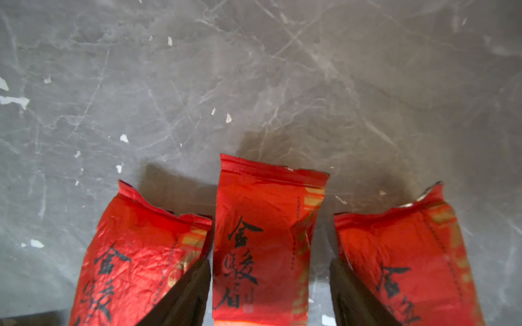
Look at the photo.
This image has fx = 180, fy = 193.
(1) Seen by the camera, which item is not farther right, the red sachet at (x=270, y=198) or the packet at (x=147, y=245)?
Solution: the packet
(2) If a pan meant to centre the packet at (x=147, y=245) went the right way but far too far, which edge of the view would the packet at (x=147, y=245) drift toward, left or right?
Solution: right
